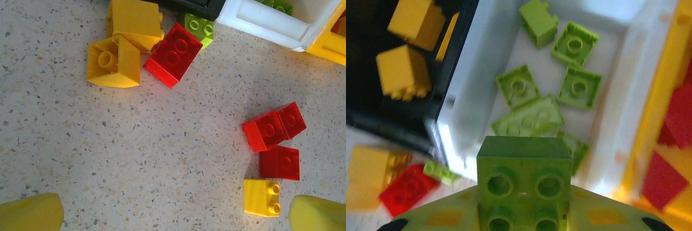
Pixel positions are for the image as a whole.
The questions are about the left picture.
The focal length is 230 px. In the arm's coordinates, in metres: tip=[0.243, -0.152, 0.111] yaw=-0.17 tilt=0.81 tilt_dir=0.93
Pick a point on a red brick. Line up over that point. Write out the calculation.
Red brick: pixel (173, 55)
Where the gripper would land: (120, 191)
Offset right in the image: about 0.033 m
Offset up in the image: about 0.113 m
Image right, in the arm's axes = (cos(yaw), sin(yaw)) = (cos(-0.17), sin(-0.17)) = (0.986, -0.169)
Image up, in the arm's axes = (-sin(yaw), cos(yaw)) = (0.169, 0.986)
Move = offset right * image right + offset up * image up = 0.033 * (0.986, -0.169) + 0.113 * (0.169, 0.986) = (0.052, 0.106) m
New position = tip + move = (0.243, -0.152) + (0.052, 0.106) = (0.295, -0.046) m
Length of the move = sqrt(0.052^2 + 0.106^2) = 0.118 m
Lined up before the move (within 0.02 m)? 0.118 >= 0.02, so no
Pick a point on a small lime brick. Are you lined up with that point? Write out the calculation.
Small lime brick: pixel (198, 26)
Where the gripper would land: (120, 191)
Offset right in the image: about 0.057 m
Offset up in the image: about 0.147 m
Image right, in the arm's axes = (cos(yaw), sin(yaw)) = (cos(-0.17), sin(-0.17)) = (0.986, -0.169)
Image up, in the arm's axes = (-sin(yaw), cos(yaw)) = (0.169, 0.986)
Move = offset right * image right + offset up * image up = 0.057 * (0.986, -0.169) + 0.147 * (0.169, 0.986) = (0.081, 0.135) m
New position = tip + move = (0.243, -0.152) + (0.081, 0.135) = (0.324, -0.017) m
Length of the move = sqrt(0.081^2 + 0.135^2) = 0.157 m
Lined up (within 0.02 m)? 0.157 >= 0.02, so no
